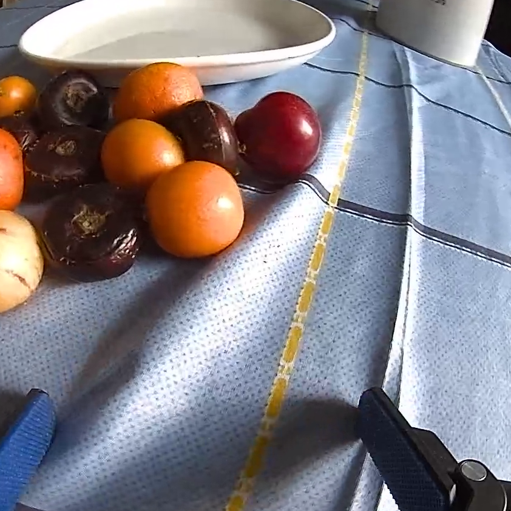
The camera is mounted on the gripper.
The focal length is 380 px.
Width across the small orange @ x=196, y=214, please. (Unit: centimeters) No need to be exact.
I'd put it at 4 centimeters.

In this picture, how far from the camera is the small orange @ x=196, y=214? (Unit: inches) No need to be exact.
The depth is 5 inches.

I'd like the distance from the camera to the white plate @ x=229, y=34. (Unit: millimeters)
About 293 millimeters from the camera.

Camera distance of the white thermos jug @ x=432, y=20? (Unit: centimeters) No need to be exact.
29 centimeters from the camera.

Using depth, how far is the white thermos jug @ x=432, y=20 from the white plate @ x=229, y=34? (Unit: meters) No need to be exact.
The distance is about 0.25 meters.

